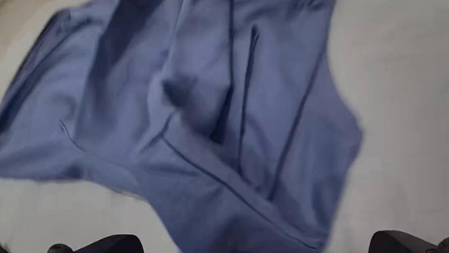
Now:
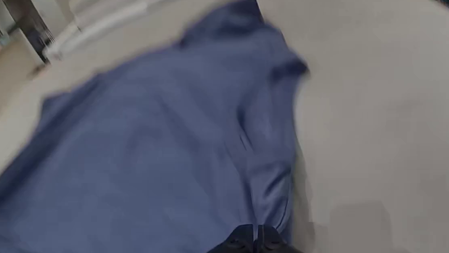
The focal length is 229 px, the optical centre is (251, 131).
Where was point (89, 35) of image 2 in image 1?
out of view
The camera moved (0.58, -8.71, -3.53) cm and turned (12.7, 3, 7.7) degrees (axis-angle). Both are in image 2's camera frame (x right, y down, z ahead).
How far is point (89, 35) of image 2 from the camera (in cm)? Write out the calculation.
Match in image 1: out of view, so can't triangulate
Depth by eye ≈ 171.0 cm
